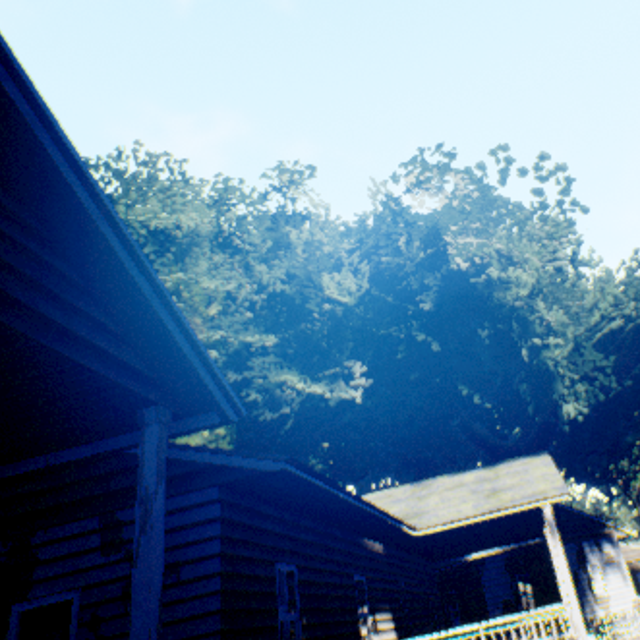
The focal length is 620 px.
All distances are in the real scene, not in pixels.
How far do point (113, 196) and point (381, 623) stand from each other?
20.5 m

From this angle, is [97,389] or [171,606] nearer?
[97,389]

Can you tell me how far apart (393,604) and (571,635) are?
1026 cm

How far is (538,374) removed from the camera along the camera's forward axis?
2326 centimetres

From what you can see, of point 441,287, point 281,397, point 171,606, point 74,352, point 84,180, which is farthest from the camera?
point 441,287

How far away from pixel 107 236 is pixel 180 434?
8.83 ft

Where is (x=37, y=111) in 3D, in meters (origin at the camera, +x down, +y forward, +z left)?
(-1.62, 4.89, 2.10)

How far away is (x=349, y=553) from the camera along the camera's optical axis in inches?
630

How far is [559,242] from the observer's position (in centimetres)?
2638

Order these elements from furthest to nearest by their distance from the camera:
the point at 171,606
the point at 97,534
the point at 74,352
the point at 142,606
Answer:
the point at 97,534, the point at 171,606, the point at 142,606, the point at 74,352

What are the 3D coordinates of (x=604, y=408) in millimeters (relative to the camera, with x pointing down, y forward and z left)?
(3848, 26476, -12536)

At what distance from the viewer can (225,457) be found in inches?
385

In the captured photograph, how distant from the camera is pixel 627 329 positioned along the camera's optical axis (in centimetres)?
2454

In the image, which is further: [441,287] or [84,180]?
[441,287]

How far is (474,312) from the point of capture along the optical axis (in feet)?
91.0

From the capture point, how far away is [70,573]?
412 inches

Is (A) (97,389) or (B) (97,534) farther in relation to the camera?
(B) (97,534)

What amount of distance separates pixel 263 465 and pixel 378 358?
17.8 meters

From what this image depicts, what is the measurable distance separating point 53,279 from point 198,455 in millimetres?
4844

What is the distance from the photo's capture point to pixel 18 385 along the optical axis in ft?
19.8

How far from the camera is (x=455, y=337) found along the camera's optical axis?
25.0 meters

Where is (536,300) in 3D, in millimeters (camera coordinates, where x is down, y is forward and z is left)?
(-776, 23399, -8542)

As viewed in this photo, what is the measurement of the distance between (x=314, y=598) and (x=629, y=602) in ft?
90.4
